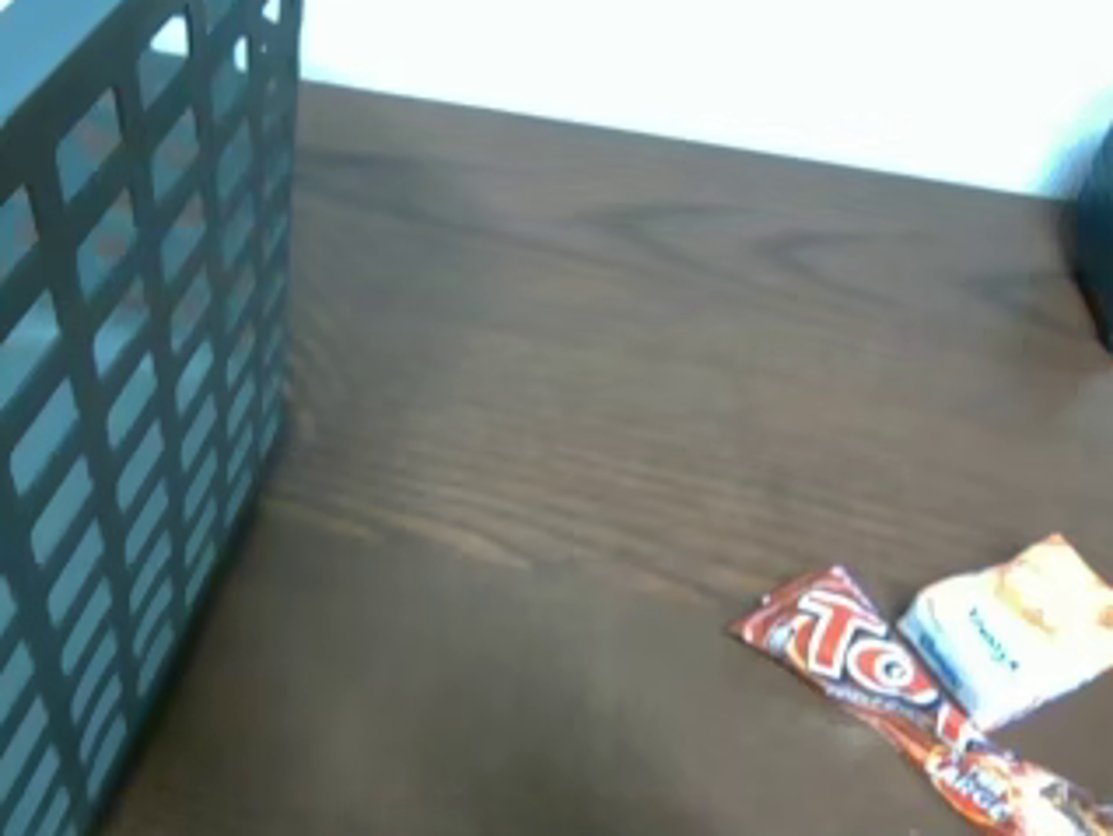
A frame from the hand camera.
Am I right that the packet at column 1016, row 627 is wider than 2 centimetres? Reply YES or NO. YES
